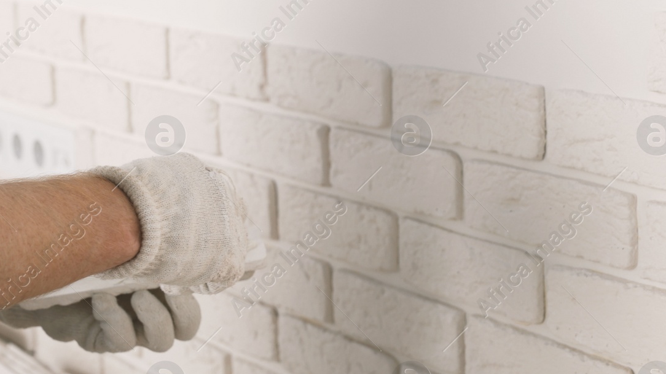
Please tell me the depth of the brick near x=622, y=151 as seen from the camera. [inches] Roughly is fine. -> It's about 43 in away.
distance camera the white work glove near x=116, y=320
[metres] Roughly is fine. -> Maybe 1.17 m.
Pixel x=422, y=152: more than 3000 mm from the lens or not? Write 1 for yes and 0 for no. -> 0
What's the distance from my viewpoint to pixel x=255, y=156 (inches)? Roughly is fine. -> Looks like 55 in.
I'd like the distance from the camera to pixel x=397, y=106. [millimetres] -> 1253 mm from the camera.
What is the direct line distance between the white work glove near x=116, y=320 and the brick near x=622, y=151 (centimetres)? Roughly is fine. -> About 42 cm, straight-line.
